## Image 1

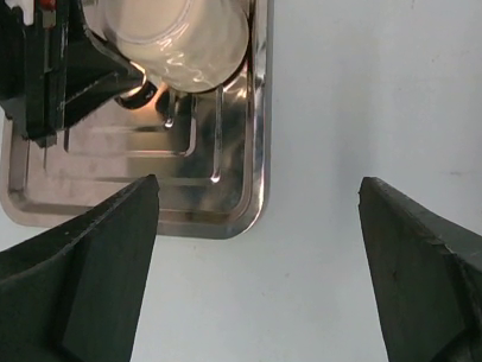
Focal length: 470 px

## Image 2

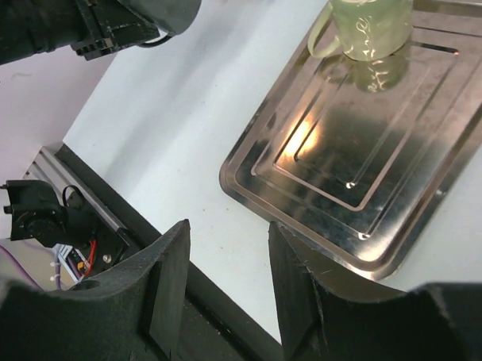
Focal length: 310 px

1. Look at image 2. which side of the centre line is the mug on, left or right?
right
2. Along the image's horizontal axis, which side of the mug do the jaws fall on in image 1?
right
